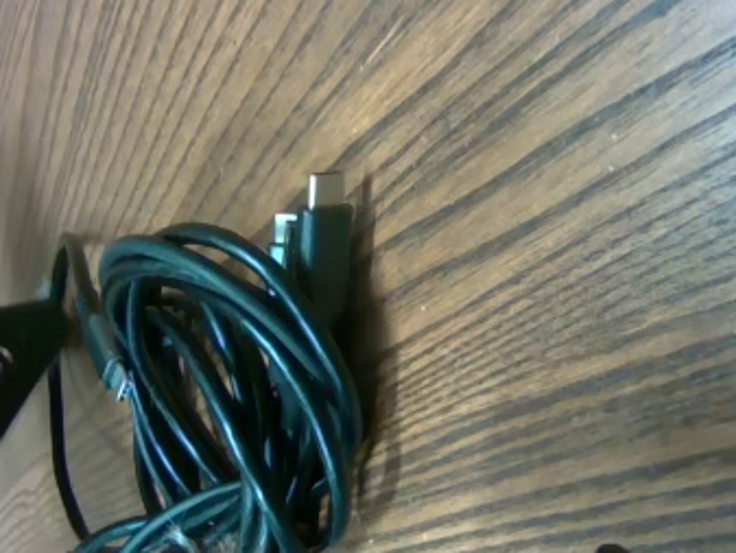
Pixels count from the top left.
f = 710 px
The depth of pixel (97,123) is 9.6 inches.
Pixel (603,405) sits 4.5 inches from the camera.
Seen from the camera, pixel (22,383) lies at a depth of 10.2 inches.
In terms of distance to the camera, between pixel (520,418) and pixel (193,331) the larger belongs to pixel (193,331).
Pixel (70,304) lies at roughly 11.4 inches from the camera.
